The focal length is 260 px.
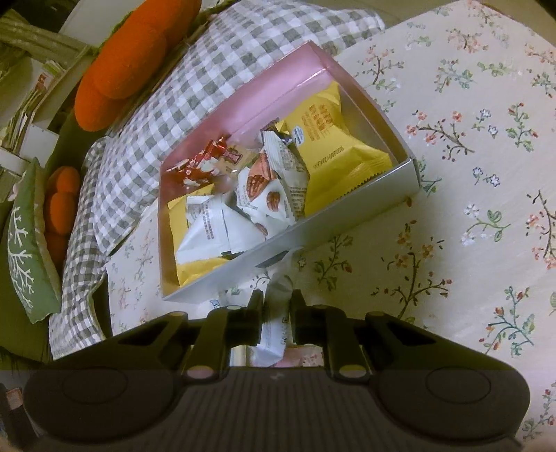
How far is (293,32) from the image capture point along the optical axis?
0.24 m

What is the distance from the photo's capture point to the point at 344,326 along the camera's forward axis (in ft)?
0.26

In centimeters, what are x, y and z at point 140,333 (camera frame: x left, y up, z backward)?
(4.3, -3.1, -7.1)

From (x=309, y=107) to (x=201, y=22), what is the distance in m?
0.43

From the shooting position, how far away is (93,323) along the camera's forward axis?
1.130 feet

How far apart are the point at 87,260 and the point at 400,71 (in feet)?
1.96

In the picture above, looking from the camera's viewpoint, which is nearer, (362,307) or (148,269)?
(362,307)

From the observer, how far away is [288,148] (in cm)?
21.1

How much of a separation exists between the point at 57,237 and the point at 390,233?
2.331 feet

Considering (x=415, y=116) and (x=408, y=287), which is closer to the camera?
(x=408, y=287)

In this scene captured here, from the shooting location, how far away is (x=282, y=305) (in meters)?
0.12

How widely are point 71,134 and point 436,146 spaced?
85.6cm

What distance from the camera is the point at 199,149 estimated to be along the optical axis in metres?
0.31

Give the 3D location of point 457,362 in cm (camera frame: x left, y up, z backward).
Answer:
(-4.9, -3.4, -5.0)

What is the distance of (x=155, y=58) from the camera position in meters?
0.31

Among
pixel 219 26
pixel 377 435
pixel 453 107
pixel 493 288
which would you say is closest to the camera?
pixel 377 435

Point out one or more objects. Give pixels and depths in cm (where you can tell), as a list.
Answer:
- green pillow (24, 243)
- white snack packet (274, 333): 12.2 cm

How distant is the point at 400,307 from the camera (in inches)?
6.14
